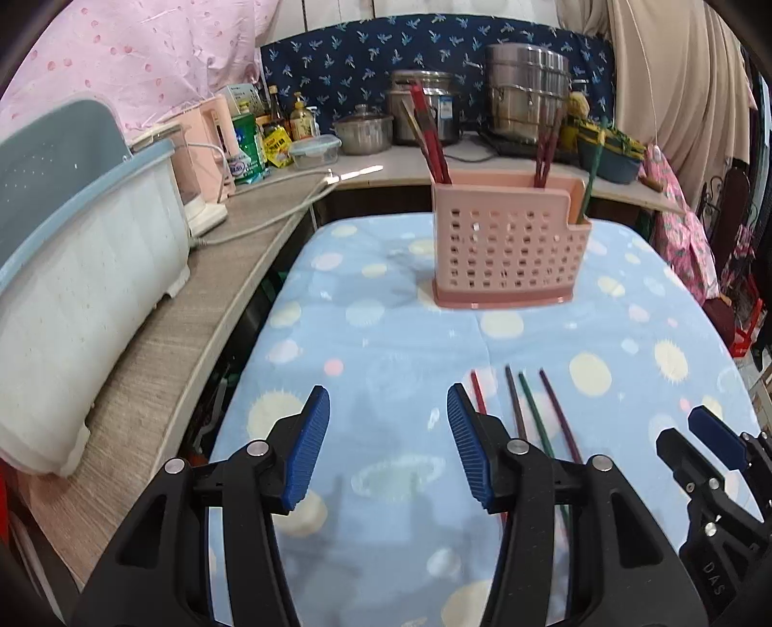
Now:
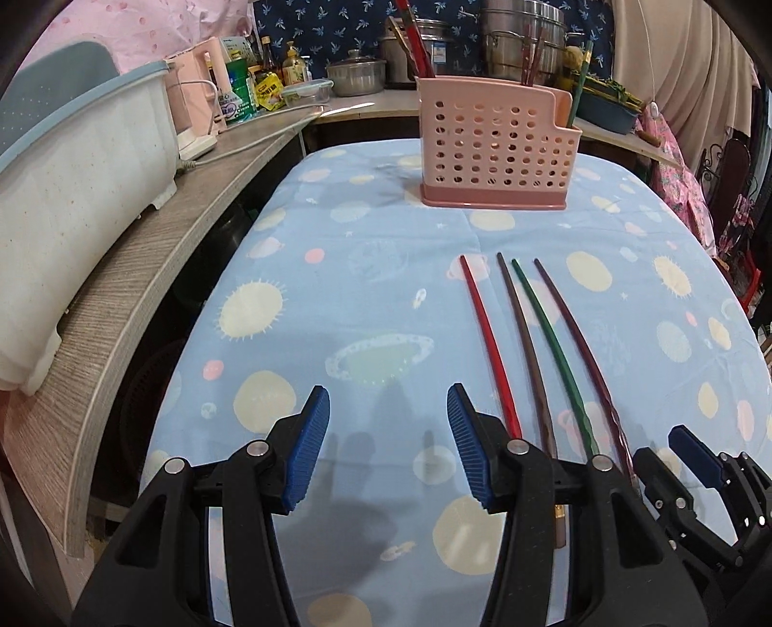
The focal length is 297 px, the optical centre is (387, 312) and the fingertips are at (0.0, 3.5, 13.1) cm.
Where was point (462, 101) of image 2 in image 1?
[478, 209]
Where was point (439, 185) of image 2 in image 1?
[452, 289]
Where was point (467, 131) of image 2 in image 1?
[482, 238]
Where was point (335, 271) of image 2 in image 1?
[354, 387]
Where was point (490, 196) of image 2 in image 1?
[501, 296]
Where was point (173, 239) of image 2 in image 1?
[195, 348]
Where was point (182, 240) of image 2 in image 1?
[205, 353]
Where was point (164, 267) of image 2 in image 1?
[191, 383]
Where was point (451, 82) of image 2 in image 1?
[468, 191]
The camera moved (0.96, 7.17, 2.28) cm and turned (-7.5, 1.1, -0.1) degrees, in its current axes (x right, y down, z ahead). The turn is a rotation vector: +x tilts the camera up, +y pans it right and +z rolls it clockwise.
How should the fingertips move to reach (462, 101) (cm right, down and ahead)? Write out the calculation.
Match in image 1: (478, 209)
Lens distortion: too large to triangulate
Depth ≈ 22.6 cm
Right of the camera ≈ 7.3 cm
Down from the camera ≈ -20.3 cm
From the fingertips = (right, down, depth) - fingertips = (7.3, -20.3, 22.6) - (0.0, 3.5, 13.1) = (7.3, -23.8, 9.5) cm
If I closed now, would that point be between the fingertips? no
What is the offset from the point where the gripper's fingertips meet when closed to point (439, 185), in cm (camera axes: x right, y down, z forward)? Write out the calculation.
Match in image 1: (452, 289)
Lens distortion: too large to triangulate
Depth ≈ 30.5 cm
Right of the camera ≈ 5.9 cm
Down from the camera ≈ -14.1 cm
From the fingertips = (right, down, depth) - fingertips = (5.9, -14.1, 30.5) - (0.0, 3.5, 13.1) = (5.9, -17.6, 17.4) cm
If I closed now, would that point be between the fingertips? no
